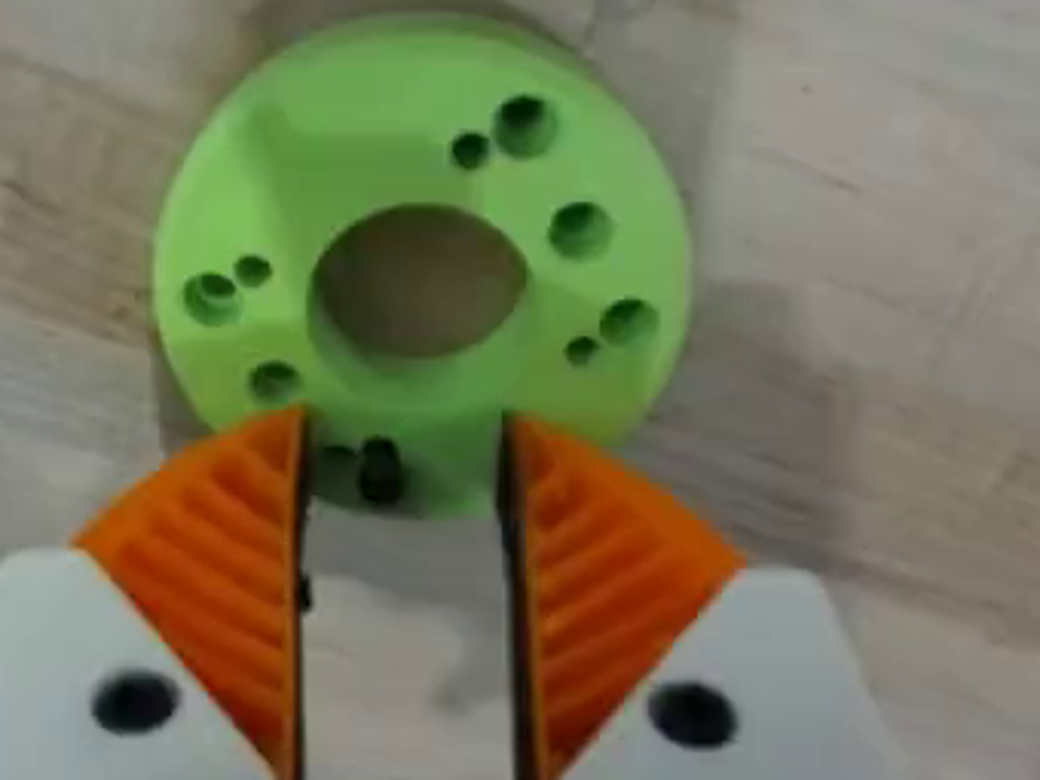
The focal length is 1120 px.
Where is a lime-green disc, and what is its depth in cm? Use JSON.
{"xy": [417, 108], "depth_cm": 18.9}
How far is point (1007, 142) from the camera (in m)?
0.190
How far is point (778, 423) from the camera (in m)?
0.219
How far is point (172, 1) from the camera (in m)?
0.178
